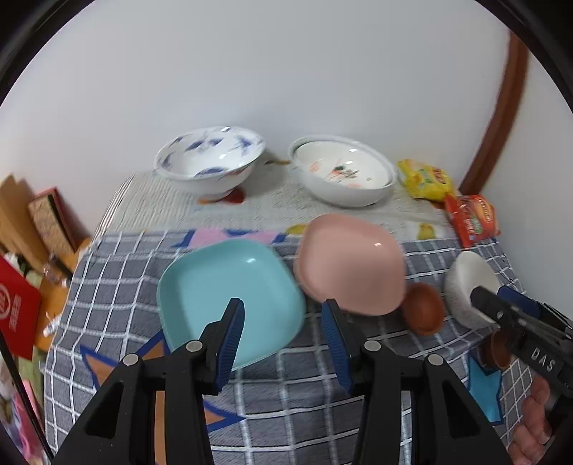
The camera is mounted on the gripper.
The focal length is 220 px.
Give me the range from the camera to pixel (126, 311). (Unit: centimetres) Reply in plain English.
In this image, the depth of pixel (126, 311) is roughly 20.4 cm.

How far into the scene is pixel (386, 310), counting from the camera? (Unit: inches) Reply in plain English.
Measured from the camera, pixel (386, 310) is 8.9 in away.

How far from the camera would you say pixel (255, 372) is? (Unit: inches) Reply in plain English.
Pixel (255, 372) has a depth from the camera of 7.6 in.

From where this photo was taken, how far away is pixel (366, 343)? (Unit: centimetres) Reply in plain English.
In camera coordinates, pixel (366, 343) has a depth of 7.6 cm.

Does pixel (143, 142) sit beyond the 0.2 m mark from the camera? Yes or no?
yes

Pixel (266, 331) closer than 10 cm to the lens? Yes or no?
no

